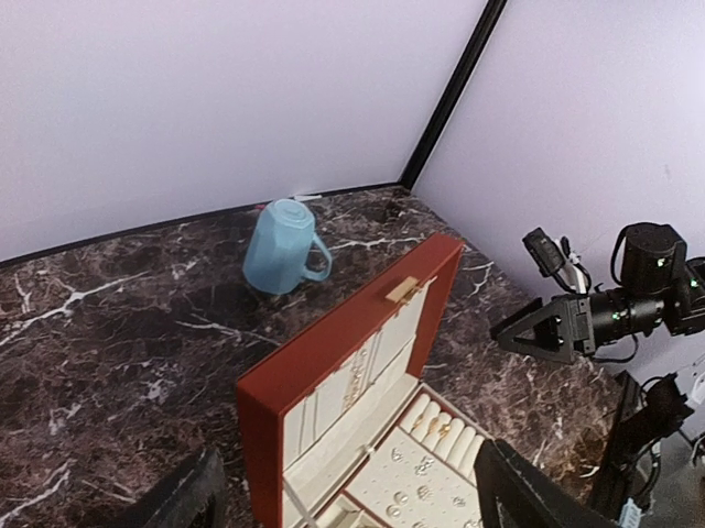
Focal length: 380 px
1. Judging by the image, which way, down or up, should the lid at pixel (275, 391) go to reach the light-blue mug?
up
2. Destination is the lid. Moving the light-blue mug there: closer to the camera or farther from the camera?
closer
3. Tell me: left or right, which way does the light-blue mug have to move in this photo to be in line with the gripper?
right
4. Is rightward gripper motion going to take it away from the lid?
yes
